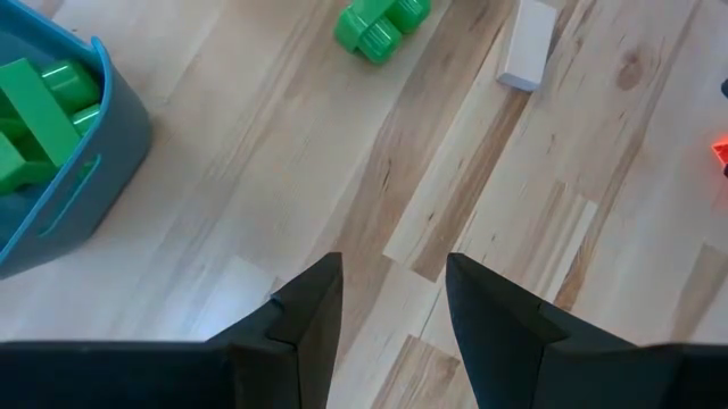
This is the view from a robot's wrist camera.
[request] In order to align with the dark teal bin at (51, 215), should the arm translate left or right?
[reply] Left
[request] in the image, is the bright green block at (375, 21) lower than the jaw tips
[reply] No
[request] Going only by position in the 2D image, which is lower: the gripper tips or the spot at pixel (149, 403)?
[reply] The spot at pixel (149, 403)
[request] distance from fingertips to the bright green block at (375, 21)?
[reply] 7.5 inches
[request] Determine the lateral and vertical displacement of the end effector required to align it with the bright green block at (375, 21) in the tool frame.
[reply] Left 0.2 inches; up 3.5 inches
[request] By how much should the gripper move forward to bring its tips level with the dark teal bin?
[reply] 2.6 inches
